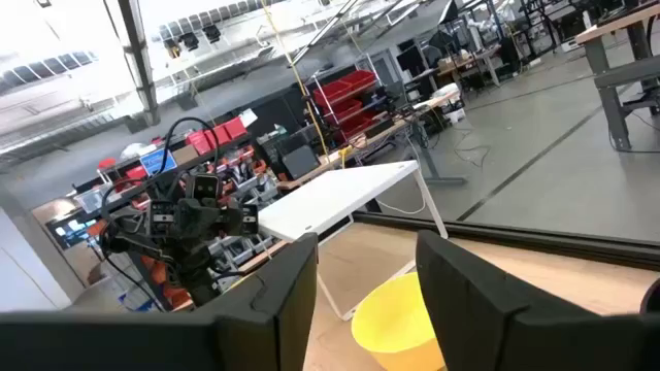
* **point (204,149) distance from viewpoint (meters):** 2.320
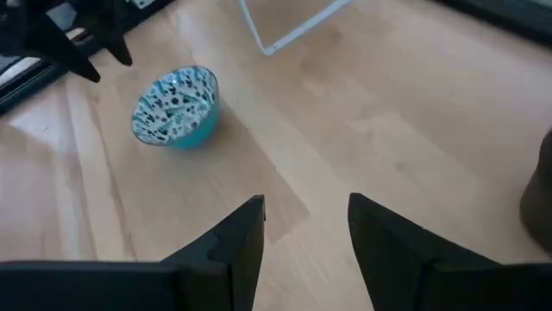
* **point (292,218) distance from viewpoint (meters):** 0.278
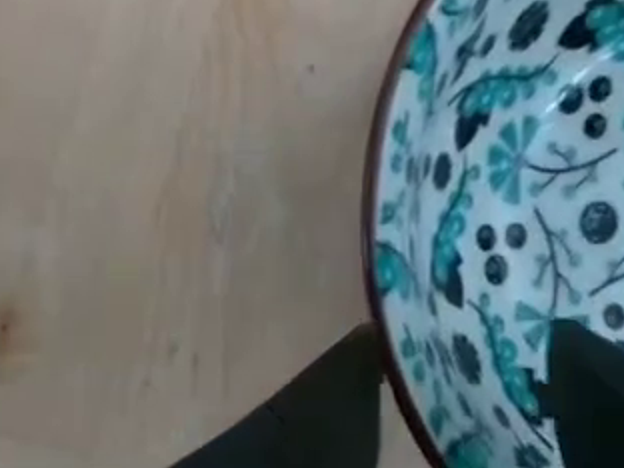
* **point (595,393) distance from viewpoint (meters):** 0.079
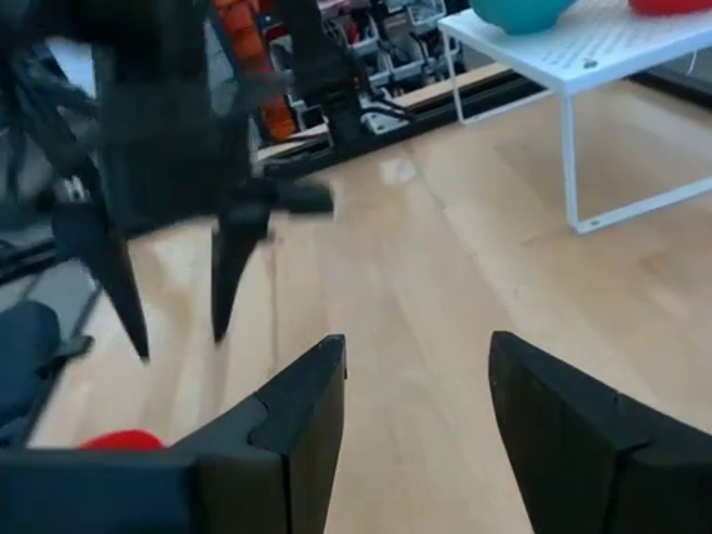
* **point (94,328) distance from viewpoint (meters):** 0.537
